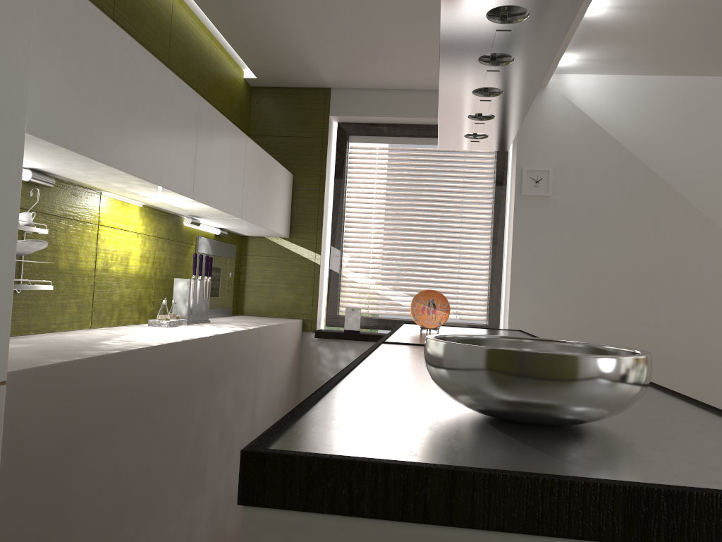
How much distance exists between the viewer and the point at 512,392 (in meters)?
0.76

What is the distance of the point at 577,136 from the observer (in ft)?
13.0

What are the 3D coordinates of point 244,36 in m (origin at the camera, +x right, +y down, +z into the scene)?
(-0.65, -1.30, 3.46)

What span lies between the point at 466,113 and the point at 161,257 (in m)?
1.63

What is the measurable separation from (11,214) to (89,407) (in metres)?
0.58

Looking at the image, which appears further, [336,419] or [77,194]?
[77,194]

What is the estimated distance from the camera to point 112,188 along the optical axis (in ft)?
7.77

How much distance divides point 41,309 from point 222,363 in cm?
76

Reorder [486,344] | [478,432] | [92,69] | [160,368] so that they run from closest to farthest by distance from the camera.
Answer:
1. [478,432]
2. [486,344]
3. [92,69]
4. [160,368]

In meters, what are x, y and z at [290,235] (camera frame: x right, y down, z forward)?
(-0.48, -0.24, 4.26)

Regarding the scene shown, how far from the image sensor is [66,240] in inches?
89.5

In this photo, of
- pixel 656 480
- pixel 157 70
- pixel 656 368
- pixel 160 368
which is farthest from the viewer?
pixel 656 368

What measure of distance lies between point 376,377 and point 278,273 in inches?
122

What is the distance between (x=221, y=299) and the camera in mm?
3907

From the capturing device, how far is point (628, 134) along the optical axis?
3923 mm

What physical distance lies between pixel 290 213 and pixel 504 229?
1.46m

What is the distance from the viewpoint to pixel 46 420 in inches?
57.0

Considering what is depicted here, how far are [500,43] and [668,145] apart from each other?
2.70 meters

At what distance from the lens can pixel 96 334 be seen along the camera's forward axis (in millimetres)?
2269

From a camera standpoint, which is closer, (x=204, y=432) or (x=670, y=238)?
(x=204, y=432)

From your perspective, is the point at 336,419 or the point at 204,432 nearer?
the point at 336,419

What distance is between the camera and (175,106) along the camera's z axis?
2343 mm

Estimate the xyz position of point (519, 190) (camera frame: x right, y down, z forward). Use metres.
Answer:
(1.01, -0.52, 3.99)
